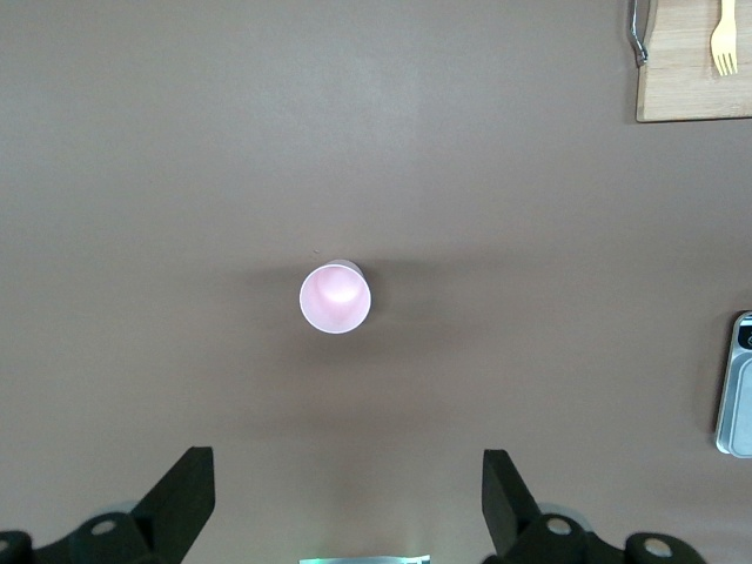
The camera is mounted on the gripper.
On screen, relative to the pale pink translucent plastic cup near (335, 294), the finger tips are lower.
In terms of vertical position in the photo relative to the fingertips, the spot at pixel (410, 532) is further down.
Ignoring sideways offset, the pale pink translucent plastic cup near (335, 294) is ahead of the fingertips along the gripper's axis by 0.393 metres.
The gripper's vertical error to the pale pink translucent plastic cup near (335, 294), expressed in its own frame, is 0.019 metres up.
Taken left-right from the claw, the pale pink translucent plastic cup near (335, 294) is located 0.044 metres to the left.
